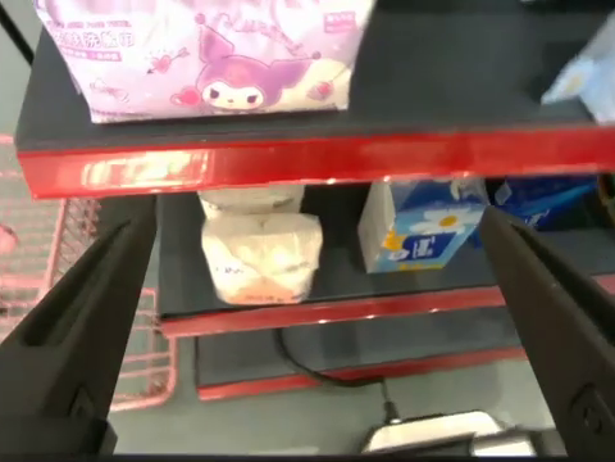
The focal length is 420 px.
1. What's the camera depth reading for the spot at (502, 67)?
384 mm
2. Find a white pack. Give the pixel, then the depth in millimeters.
(262, 250), 579 mm
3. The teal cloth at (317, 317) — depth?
I can't answer that: there isn't a teal cloth in the photo.
